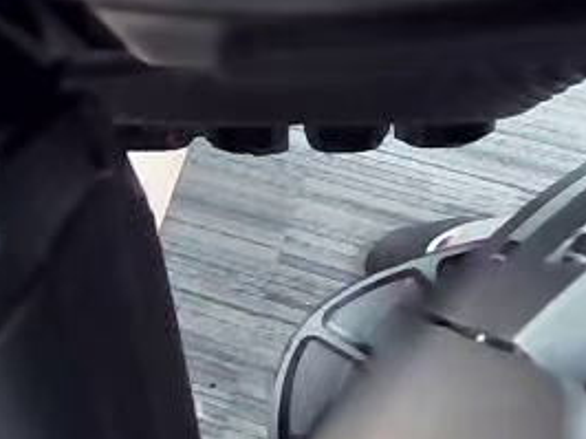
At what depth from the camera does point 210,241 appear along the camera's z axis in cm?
63.0

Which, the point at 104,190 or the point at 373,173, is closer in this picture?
the point at 104,190

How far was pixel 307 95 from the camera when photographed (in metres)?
0.073

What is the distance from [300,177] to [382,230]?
91 mm

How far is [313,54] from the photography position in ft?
0.200

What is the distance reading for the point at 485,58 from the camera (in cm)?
6.6

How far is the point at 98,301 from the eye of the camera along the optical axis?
0.053 metres

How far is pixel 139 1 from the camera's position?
53 mm

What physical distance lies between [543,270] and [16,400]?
0.299ft

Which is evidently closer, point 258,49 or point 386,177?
point 258,49

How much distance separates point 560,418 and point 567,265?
4.6 cm

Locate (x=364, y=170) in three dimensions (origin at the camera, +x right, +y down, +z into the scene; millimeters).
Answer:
(66, -43, 630)

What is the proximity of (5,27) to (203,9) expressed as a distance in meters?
0.016

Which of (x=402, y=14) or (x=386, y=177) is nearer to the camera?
(x=402, y=14)

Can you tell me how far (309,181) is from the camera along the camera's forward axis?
24.91 inches

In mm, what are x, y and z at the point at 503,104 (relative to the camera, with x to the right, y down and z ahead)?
(25, -14, 85)

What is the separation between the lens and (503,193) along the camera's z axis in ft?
2.017

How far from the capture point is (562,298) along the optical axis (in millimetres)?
101

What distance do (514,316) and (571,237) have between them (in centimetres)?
2.3

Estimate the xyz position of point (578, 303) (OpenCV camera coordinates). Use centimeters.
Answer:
(4.3, 1.3, 10.3)

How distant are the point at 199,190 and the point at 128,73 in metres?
0.581
